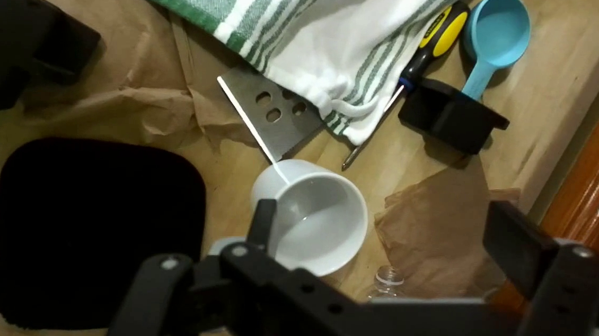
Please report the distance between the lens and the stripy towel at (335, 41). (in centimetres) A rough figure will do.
From the lens, the stripy towel at (335, 41) is about 36 centimeters away.

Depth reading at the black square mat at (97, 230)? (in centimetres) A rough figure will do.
By my estimate, the black square mat at (97, 230) is 33 centimeters from the camera.

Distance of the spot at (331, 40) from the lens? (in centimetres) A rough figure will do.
The distance from the camera to the spot at (331, 40) is 35 centimeters.

